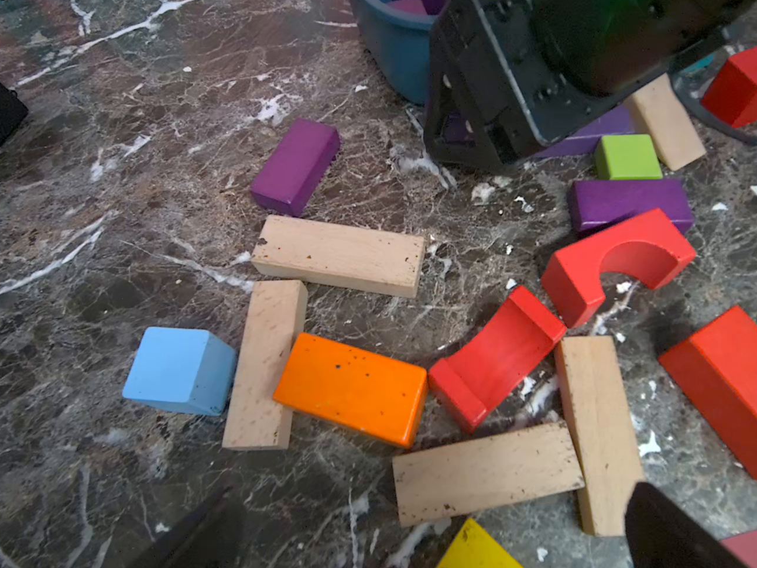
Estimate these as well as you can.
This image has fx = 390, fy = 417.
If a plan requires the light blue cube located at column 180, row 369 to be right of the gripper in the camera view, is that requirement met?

No.

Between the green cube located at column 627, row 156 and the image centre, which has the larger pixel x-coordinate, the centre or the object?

The object.

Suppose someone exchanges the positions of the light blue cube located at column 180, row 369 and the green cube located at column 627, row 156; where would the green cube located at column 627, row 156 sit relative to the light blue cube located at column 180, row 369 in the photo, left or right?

Left.

